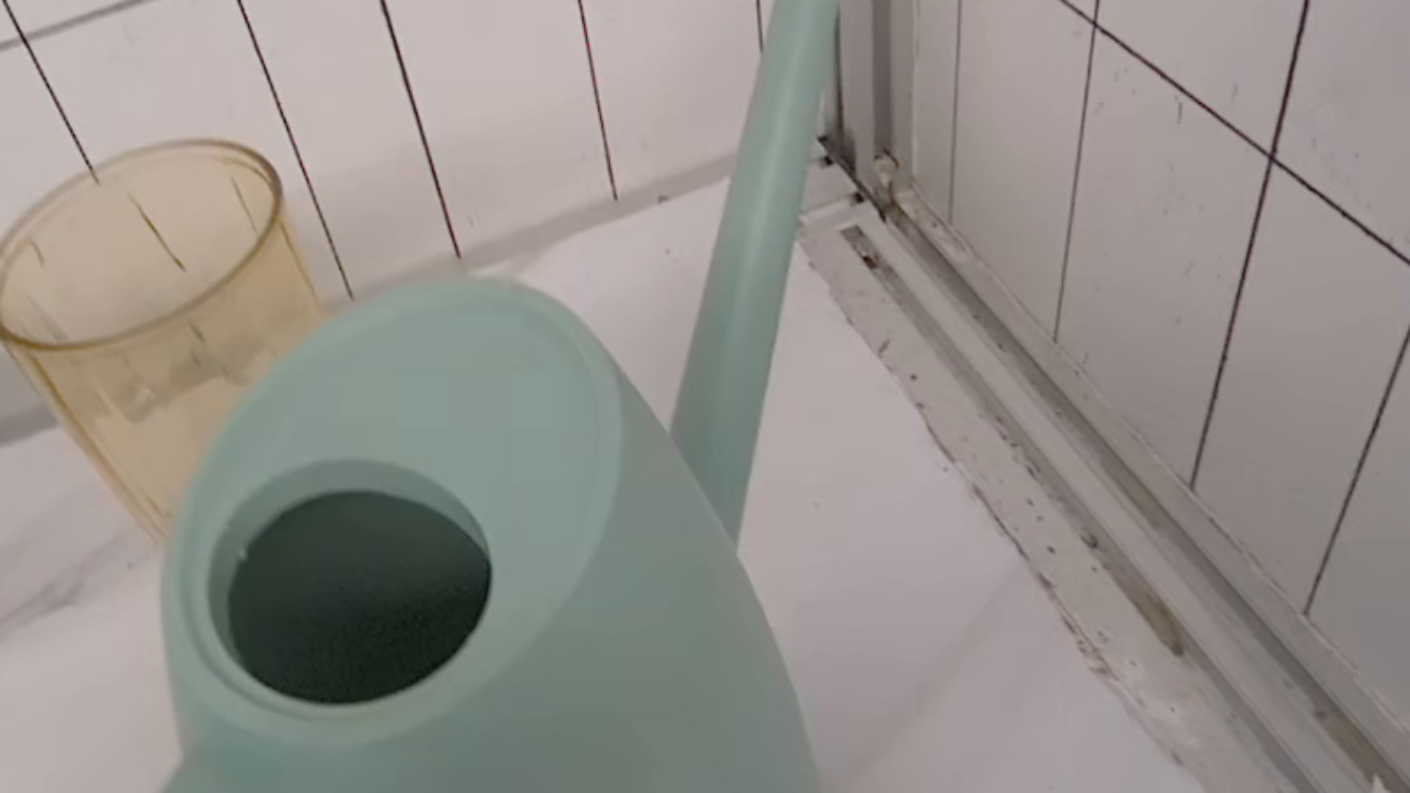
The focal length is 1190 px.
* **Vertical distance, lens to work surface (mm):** 312
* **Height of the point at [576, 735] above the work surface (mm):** 146
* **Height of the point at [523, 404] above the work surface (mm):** 173
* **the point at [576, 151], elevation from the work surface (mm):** 21
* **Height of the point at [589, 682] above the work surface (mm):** 152
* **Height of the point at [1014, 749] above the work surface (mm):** 0
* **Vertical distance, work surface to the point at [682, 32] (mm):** 58
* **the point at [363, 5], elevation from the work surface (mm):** 110
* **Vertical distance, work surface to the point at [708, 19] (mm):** 60
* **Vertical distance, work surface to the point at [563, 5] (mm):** 85
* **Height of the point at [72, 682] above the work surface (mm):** 0
